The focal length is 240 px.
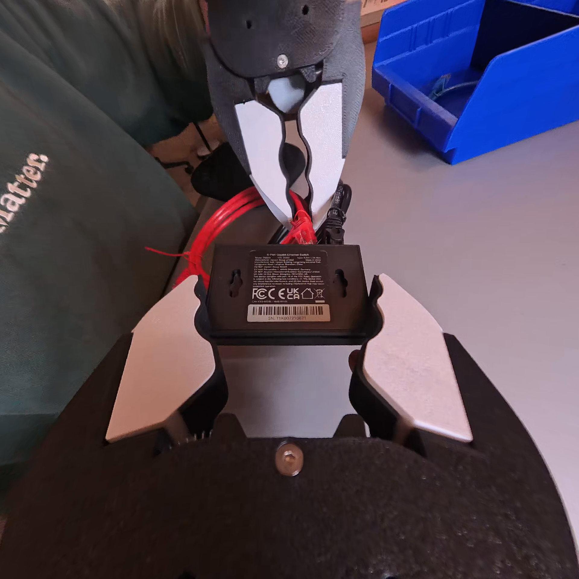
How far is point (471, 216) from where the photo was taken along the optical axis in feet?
0.800

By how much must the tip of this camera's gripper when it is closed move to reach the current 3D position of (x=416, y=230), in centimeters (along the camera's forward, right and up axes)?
(10.7, 13.2, 5.2)

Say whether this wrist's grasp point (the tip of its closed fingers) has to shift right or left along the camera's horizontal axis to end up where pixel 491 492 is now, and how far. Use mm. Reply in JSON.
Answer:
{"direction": "right", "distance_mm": 41}

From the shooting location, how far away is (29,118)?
0.210 meters

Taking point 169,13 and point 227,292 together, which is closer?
point 227,292

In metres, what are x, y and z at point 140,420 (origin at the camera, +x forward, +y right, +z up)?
(0.060, -0.037, -0.033)

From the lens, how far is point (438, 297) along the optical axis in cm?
21.2

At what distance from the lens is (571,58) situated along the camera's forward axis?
207 millimetres

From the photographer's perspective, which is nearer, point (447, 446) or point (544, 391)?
point (447, 446)

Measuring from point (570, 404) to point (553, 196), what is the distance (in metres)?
0.194

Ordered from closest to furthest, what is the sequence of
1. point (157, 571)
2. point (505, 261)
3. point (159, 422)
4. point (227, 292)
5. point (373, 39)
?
point (157, 571), point (159, 422), point (227, 292), point (505, 261), point (373, 39)

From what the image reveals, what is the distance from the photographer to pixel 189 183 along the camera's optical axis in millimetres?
1846

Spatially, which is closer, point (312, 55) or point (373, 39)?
point (312, 55)

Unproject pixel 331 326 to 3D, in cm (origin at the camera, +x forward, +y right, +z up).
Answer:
(11.7, 2.0, -1.8)

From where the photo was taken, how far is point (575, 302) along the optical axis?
18.4 centimetres

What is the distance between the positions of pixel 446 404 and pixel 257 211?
312mm

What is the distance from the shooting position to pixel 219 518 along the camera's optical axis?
4.2 cm

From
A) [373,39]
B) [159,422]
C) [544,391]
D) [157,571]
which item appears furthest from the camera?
[373,39]

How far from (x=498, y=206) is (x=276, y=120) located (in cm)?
23.5

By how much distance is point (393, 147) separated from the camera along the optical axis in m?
0.327

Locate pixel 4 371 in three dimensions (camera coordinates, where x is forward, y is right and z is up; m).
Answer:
(0.174, -0.204, -0.059)

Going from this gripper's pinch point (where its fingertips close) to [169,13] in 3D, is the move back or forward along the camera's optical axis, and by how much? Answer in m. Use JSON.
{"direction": "forward", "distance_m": 0.108}

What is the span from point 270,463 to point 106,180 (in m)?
0.314

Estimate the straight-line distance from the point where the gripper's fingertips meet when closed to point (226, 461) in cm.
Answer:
10.5

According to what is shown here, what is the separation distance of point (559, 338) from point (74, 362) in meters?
0.381

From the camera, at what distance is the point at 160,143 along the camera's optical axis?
7.799 feet

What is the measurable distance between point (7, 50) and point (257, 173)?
0.257 metres
